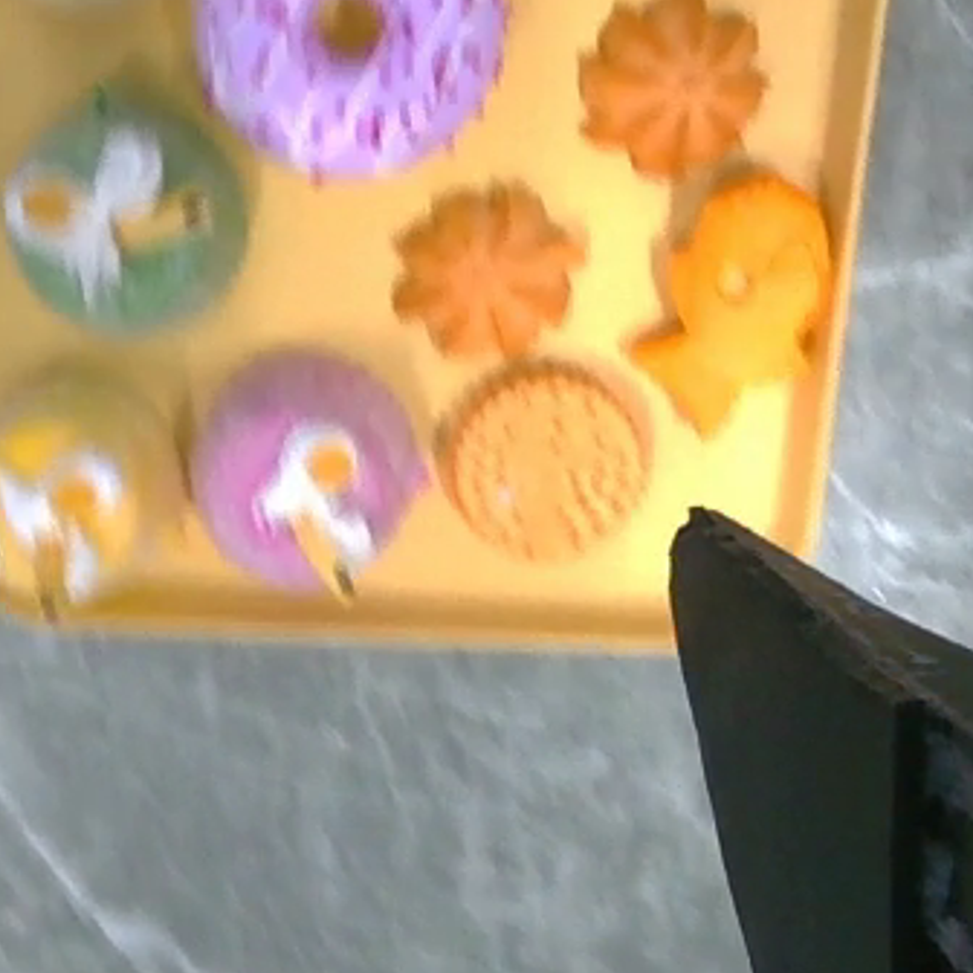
To bring the purple cupcake to the middle of the view, should the image content be dragged right or left?
[A] left
[B] right
B
If you ran np.fliplr on the photo, which side would the purple cupcake appear on, right or left?
[A] left
[B] right
B
